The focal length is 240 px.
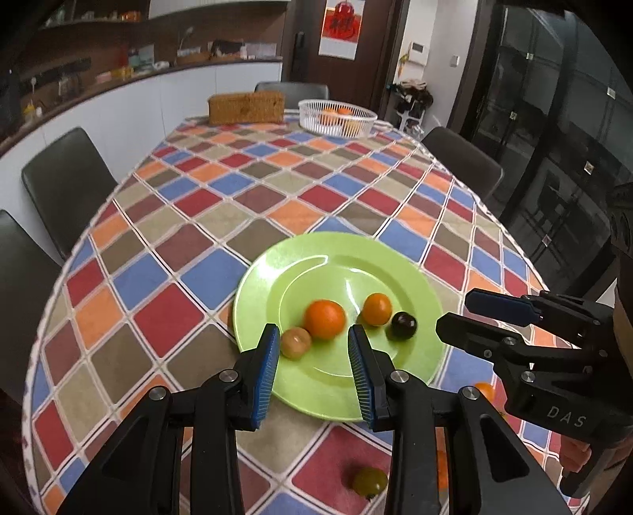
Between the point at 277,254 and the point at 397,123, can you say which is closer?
the point at 277,254

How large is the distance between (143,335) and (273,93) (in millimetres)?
814

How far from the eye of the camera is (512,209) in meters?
1.066

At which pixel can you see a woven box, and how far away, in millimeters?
(246,107), 633 millimeters

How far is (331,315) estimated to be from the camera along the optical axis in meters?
0.209

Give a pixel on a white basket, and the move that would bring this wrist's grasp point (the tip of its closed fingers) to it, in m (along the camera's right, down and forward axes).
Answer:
[336, 117], offset (0.065, -0.467, 0.465)

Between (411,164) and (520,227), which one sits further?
(520,227)

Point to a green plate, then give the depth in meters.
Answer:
(336,244), 0.299 meters

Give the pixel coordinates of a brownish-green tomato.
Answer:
(370,483)

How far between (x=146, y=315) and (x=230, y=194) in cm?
24.3

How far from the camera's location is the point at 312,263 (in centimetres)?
28.2

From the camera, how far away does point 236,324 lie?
0.207 m

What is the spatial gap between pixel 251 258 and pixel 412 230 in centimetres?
25.3

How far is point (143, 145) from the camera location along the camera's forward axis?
3.582 feet

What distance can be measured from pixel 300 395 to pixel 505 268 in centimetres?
41.9

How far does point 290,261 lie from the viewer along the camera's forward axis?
272mm

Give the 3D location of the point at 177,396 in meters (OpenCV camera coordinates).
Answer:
(-0.047, 0.044, 0.066)

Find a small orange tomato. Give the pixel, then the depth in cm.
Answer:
(378,309), 22.7 cm

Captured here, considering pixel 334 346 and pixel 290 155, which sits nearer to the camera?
pixel 334 346

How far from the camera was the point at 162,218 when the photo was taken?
0.323 m

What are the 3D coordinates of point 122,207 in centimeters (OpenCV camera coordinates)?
(-35.4, -11.5, 33.6)

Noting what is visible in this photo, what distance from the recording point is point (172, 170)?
428mm

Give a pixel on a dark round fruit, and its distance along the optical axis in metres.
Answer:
(402, 326), 0.223 metres
